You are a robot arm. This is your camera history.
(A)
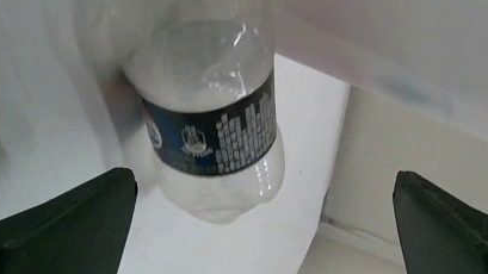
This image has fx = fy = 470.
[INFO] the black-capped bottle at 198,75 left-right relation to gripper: left
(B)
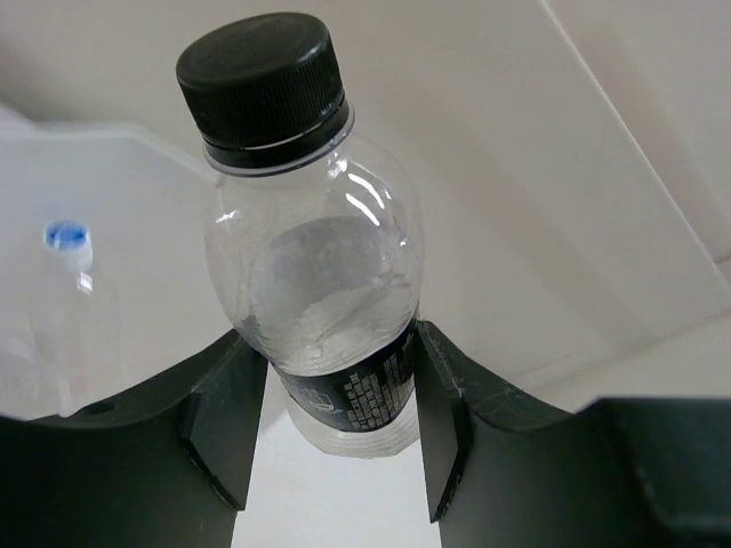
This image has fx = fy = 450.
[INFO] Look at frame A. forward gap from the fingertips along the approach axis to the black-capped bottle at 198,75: 0.033 m
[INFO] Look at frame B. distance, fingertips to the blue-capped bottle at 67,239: 0.258 m
